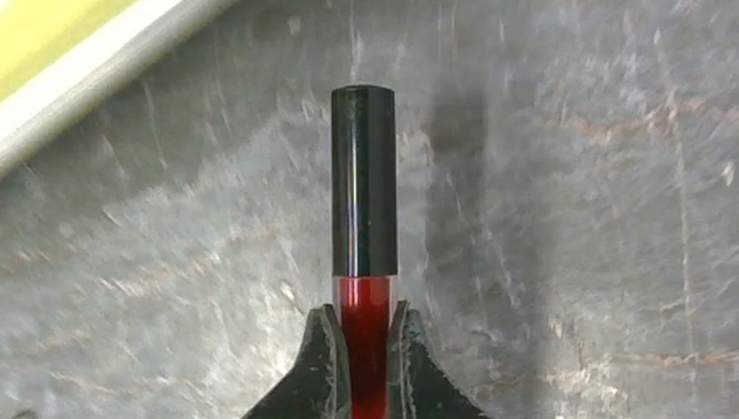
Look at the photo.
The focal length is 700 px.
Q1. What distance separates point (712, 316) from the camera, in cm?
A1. 17.2 centimeters

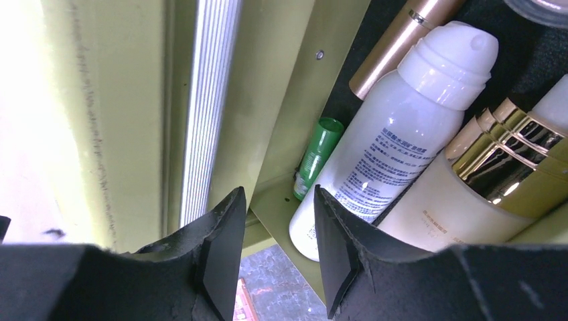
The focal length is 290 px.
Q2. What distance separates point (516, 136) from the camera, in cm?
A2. 9.9 centimeters

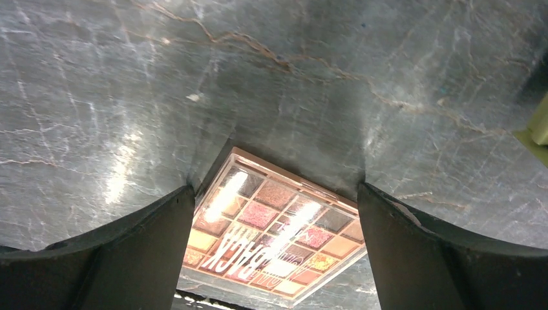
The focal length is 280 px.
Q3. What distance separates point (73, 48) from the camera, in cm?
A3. 10.5 centimeters

